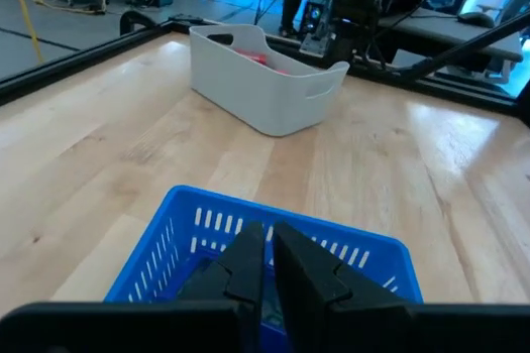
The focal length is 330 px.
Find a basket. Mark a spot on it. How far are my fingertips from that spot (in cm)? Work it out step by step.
Where the fingertips would meet: at (267, 231), depth ≈ 11.0 cm
Basket: at (280, 101), depth ≈ 37.1 cm
Forward = object depth − fingertip depth = 37.1 − 11.0 = 26.1 cm
Right of the fingertips ≈ 3.9 cm
Down from the fingertips ≈ -10.2 cm
Distance = √(forward² + right² + down²) = √(26.1² + 3.9² + (-10.2)²) = 28.3 cm
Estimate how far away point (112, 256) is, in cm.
23.3
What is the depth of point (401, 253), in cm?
19.9
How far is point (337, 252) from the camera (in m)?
0.217
